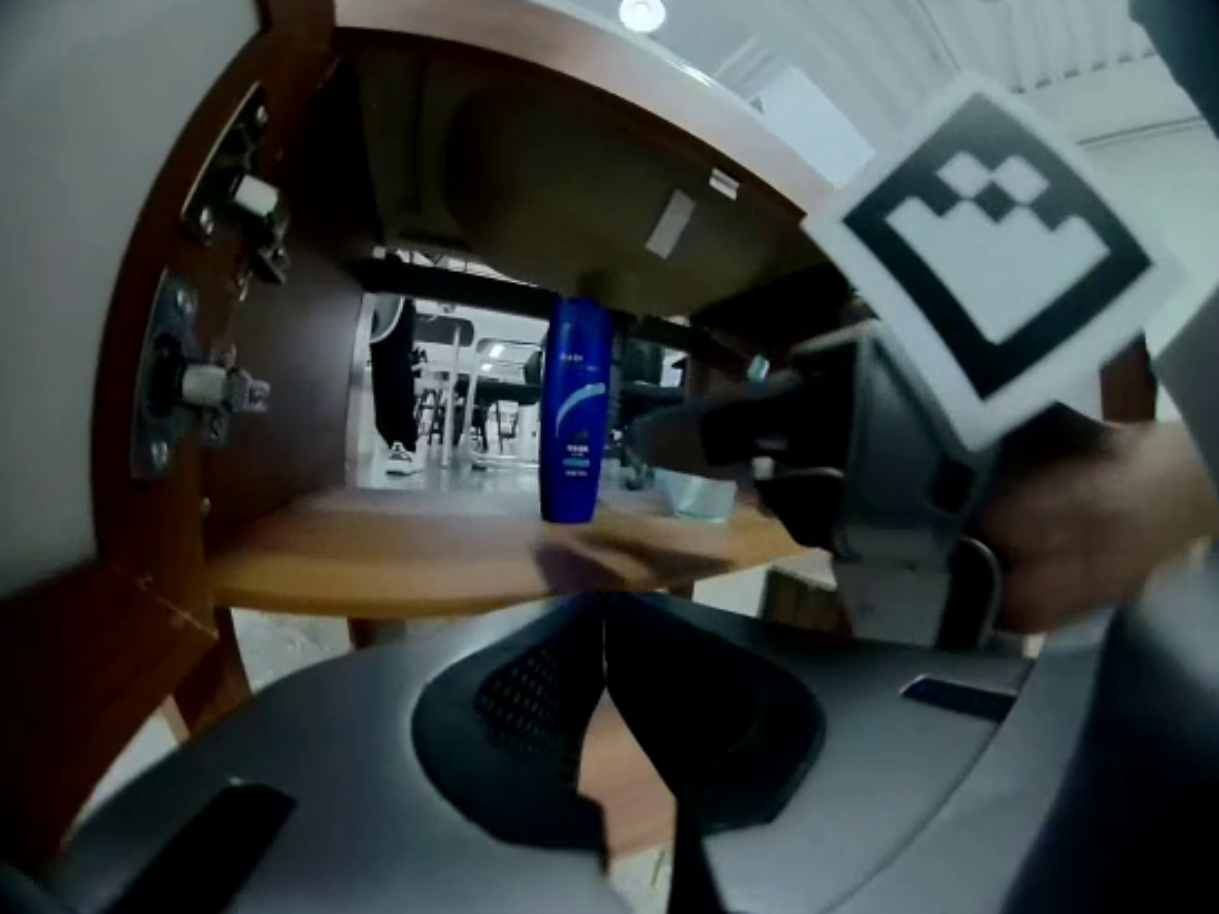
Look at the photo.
<question>What is the distance between the camera and the blue bottle?
A. 13.8 cm B. 26.5 cm</question>
<answer>B.</answer>
<question>Sanity check: how long is the blue bottle really?
A. 7.5 cm B. 18.5 cm C. 11.8 cm</question>
<answer>B.</answer>
<question>I'd like to know the width of the blue bottle.
A. 10.5 cm B. 5.2 cm</question>
<answer>B.</answer>
